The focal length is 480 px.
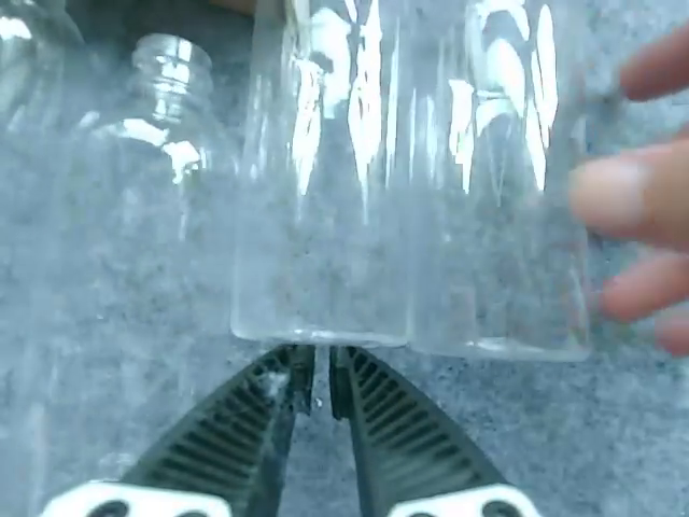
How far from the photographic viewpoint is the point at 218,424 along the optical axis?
99mm

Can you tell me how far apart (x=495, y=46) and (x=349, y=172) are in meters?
0.06

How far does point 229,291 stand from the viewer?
13.4 cm

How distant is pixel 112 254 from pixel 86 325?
0.02 metres

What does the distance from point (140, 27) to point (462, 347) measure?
0.13 meters

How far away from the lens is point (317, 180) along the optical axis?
13.9 centimetres

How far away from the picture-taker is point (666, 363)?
0.457 ft

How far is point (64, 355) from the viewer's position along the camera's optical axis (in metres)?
0.13

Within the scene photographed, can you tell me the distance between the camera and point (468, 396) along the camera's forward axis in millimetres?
135

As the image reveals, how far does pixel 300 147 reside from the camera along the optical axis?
0.14 meters

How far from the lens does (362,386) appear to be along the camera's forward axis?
0.11m

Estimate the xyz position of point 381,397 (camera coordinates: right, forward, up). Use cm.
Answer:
(0.6, 11.0, -3.1)

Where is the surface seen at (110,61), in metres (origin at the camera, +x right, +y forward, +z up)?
(-0.071, 0.141, 0.057)

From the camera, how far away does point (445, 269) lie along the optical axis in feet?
0.45

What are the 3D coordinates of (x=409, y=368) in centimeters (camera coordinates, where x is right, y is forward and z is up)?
(1.5, 13.5, -3.1)

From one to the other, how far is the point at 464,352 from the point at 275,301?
55 millimetres

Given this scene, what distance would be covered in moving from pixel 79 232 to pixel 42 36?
6.0 centimetres

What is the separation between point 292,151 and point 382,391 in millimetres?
72
